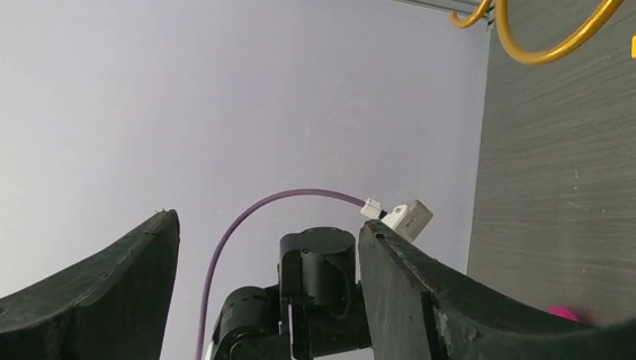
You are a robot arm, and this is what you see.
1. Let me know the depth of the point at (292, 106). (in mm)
It's 899 millimeters away.
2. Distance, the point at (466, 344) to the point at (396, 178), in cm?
Estimated: 87.3 centimeters.
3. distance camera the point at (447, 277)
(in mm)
Looks like 100 millimeters.
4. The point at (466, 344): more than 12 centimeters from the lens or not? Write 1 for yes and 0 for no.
0
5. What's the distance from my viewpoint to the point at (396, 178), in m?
That's 0.932 meters.
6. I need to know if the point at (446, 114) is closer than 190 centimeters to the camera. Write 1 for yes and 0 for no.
1
